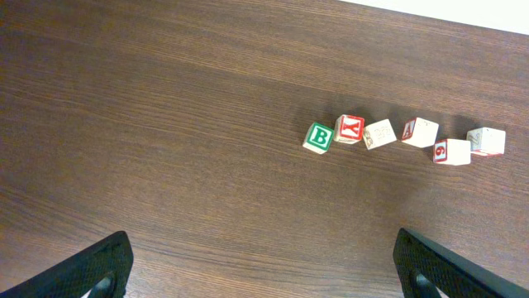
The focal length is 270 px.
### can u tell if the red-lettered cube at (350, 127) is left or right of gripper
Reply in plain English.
The answer is right.

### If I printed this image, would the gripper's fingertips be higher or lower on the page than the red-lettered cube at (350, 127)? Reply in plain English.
The gripper's fingertips are lower in the image.

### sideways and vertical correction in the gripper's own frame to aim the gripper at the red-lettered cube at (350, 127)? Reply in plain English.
Go 0.111 meters to the right and 0.057 meters down.

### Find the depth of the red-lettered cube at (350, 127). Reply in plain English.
0.351 meters.

